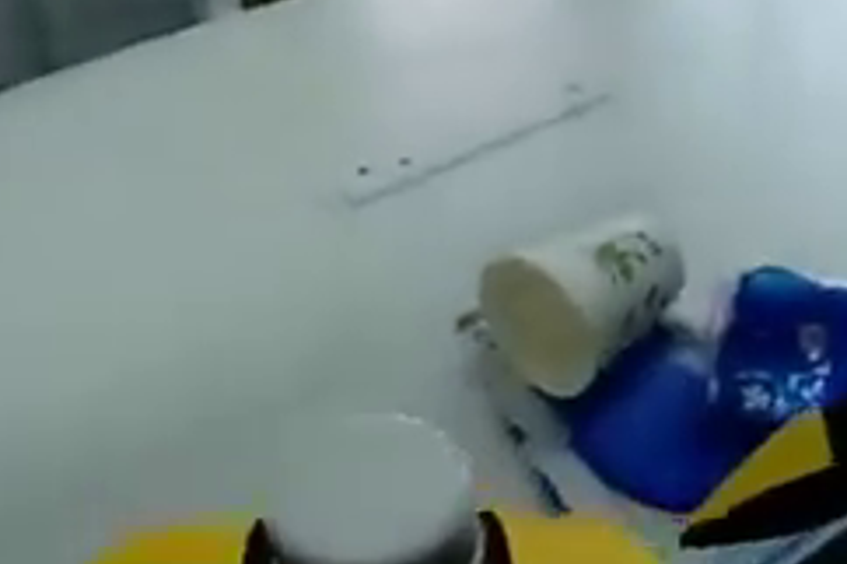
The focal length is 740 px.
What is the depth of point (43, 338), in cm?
43.7
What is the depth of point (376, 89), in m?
0.720
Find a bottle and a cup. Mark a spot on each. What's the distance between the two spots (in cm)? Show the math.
Bottle: at (376, 530), depth ≈ 10.0 cm
Cup: at (579, 296), depth ≈ 29.8 cm
Offset in the image plane ≈ 9.1 cm
Depth offset = 29.8 - 10.0 = 19.8 cm
Straight-line distance = sqrt(offset in the image plane^2 + depth offset^2) = sqrt(9.1^2 + 19.8^2) = 21.8 cm
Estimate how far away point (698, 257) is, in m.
0.416
